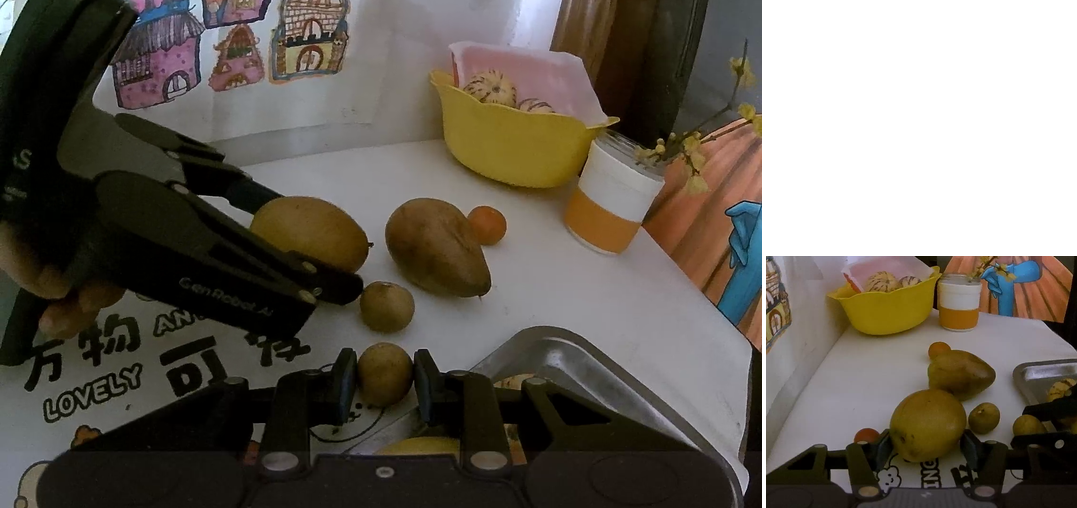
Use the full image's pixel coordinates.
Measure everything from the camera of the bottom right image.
the yellow bowl at x=885, y=308 z distance from camera (centimetres)	29.3
depth of the tray at x=1053, y=372 (centimetres)	23.9
camera-to-large yellow-brown mango at x=927, y=425 distance (centimetres)	13.0
